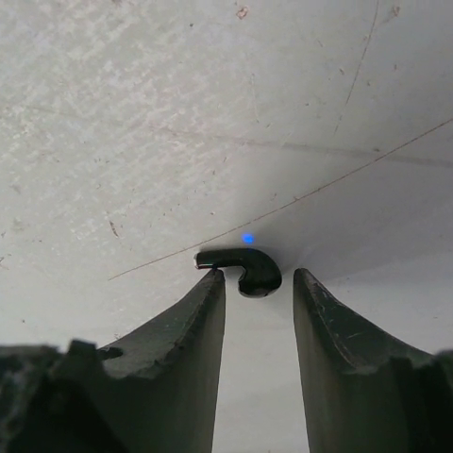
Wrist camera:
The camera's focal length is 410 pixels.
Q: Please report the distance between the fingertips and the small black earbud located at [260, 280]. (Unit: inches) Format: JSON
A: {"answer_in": 0.1}
